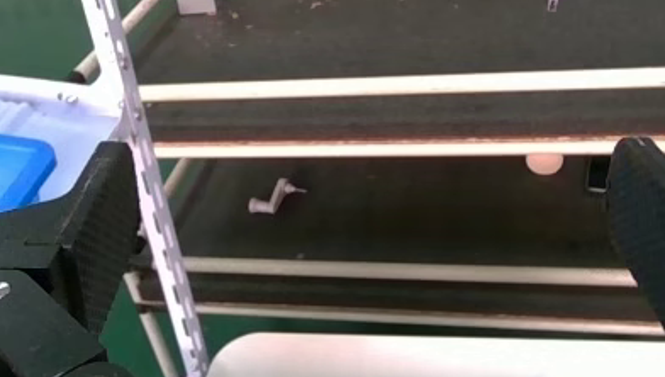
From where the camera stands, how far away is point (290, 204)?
1.587 metres

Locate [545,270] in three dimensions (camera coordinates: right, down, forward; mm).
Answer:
(395, 151, 1394)

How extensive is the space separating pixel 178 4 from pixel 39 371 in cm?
160.8

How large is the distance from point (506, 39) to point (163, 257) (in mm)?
790

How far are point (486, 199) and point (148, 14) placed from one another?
834mm

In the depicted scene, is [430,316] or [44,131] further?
[430,316]

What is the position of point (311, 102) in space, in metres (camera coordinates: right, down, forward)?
(-0.036, -0.143, 1.222)

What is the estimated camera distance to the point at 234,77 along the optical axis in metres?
1.279

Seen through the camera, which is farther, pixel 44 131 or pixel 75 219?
pixel 44 131

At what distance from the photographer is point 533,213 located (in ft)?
5.111

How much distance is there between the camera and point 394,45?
1336 mm

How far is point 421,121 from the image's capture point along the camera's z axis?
118.2cm

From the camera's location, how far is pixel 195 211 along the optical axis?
1578mm

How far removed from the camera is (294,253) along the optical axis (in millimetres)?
1465

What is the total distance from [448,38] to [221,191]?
0.615 m

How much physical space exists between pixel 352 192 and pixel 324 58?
0.390 meters

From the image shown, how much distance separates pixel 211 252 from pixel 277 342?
675 mm

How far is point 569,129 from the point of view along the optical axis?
3.731 feet

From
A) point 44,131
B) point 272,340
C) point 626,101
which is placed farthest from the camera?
point 626,101

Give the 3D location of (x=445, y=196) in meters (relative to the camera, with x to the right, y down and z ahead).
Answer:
(0.243, 0.015, 1.609)

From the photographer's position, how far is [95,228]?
5.21 inches

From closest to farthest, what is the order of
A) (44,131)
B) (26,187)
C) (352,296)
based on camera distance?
(26,187), (44,131), (352,296)

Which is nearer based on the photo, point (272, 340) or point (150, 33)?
point (272, 340)
